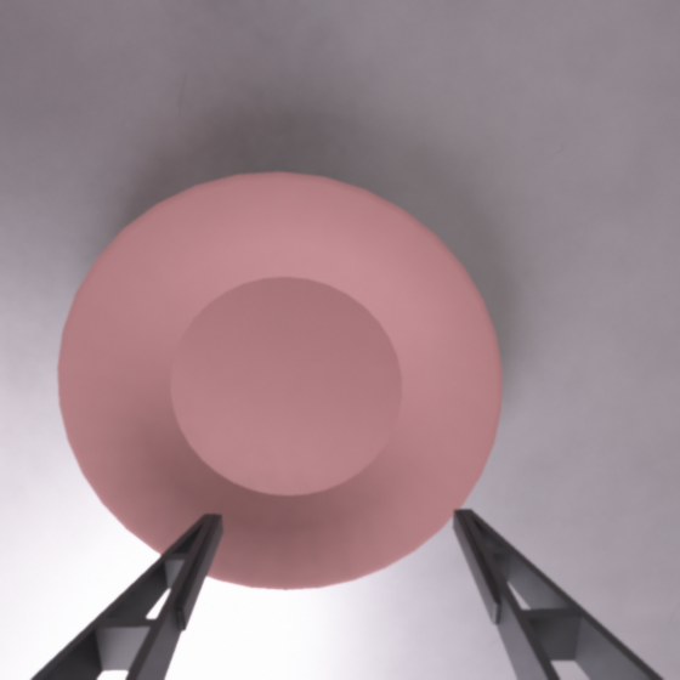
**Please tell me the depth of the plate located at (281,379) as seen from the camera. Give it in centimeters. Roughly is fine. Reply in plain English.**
Along the camera's viewing axis, the plate located at (281,379) is 21 centimeters out.

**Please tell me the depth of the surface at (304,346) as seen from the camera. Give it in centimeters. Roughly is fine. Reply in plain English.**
Along the camera's viewing axis, the surface at (304,346) is 20 centimeters out.

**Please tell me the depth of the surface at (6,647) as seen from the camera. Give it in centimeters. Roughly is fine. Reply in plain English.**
Along the camera's viewing axis, the surface at (6,647) is 25 centimeters out.

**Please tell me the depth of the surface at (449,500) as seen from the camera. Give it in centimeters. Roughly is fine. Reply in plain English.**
Along the camera's viewing axis, the surface at (449,500) is 21 centimeters out.

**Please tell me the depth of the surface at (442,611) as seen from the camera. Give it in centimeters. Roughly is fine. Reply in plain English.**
Along the camera's viewing axis, the surface at (442,611) is 25 centimeters out.

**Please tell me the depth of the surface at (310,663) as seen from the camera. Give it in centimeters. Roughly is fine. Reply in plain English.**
Along the camera's viewing axis, the surface at (310,663) is 25 centimeters out.

